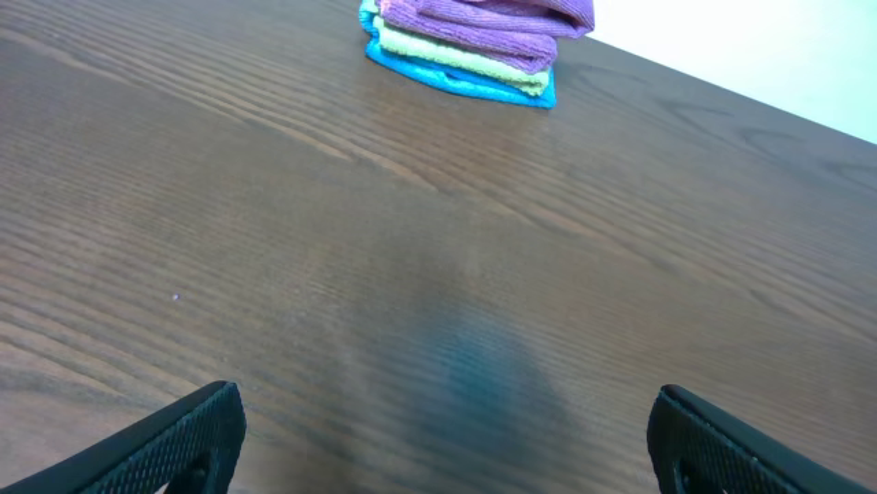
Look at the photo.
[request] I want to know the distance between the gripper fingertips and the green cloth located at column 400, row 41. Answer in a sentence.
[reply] The distance separating the green cloth located at column 400, row 41 from the fingertips is 33.1 cm.
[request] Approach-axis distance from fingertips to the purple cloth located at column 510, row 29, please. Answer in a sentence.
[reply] Looking down the gripper's axis, the fingertips are behind the purple cloth located at column 510, row 29 by 32.2 cm.
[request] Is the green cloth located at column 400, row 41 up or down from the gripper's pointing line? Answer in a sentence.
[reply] For pointing at the green cloth located at column 400, row 41, the required vertical shift in the tool frame is up.
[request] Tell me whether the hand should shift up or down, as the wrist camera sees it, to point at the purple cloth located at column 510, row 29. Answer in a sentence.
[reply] For the jaws to point directly at the purple cloth located at column 510, row 29, the camera frame direction is up.
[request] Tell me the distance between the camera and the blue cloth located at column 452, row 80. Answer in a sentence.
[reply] From the lens, the blue cloth located at column 452, row 80 is about 37.9 cm away.
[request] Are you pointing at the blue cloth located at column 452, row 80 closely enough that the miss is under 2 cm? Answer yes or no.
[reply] No
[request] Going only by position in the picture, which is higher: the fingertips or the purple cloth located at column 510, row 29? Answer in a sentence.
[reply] The purple cloth located at column 510, row 29 is higher in the picture.
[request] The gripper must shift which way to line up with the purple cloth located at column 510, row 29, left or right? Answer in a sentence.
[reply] For alignment with the purple cloth located at column 510, row 29, the direction of travel is right.
